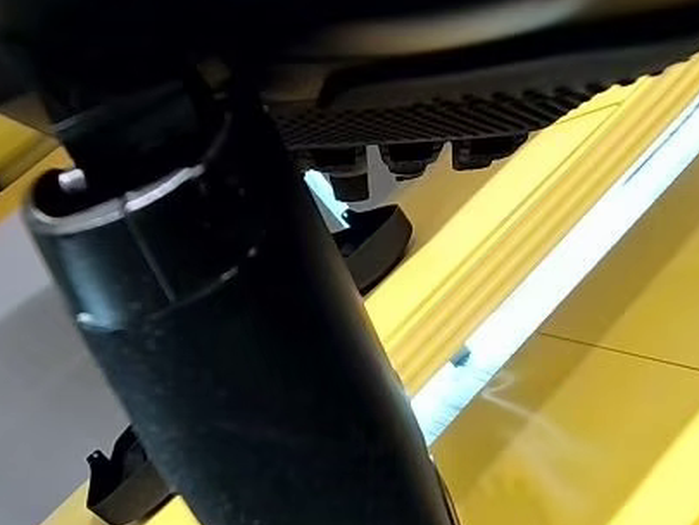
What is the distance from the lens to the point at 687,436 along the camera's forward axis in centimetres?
58.1

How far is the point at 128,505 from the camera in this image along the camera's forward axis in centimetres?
45.2

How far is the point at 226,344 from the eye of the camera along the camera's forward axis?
0.216 ft

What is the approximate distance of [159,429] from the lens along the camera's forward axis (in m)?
0.070

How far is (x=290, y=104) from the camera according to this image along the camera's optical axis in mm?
65

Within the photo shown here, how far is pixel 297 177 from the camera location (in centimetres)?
7.1

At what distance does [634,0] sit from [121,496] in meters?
0.513

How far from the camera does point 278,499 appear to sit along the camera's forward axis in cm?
7.2

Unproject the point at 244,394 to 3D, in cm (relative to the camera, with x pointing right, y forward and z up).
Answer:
(-1.4, 6.8, -1.7)

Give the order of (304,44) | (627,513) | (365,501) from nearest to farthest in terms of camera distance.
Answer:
1. (304,44)
2. (365,501)
3. (627,513)

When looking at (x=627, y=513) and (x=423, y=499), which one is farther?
(x=627, y=513)

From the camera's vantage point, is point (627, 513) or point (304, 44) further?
point (627, 513)

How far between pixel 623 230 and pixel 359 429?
1.036 m

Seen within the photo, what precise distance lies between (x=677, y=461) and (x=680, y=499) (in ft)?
0.157

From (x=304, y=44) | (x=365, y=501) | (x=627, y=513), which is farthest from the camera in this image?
(x=627, y=513)

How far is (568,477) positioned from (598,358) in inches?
7.95

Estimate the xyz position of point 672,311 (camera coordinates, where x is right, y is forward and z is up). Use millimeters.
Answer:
(460, 742, -71)

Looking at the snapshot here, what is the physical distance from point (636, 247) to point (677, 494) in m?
0.484

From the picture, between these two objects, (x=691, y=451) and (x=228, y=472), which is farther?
(x=691, y=451)

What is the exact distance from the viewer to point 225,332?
2.57 inches

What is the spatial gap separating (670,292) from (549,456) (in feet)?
1.026

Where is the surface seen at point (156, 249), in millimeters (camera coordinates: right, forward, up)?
(-23, 61, 1)

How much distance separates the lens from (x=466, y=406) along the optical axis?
870 millimetres
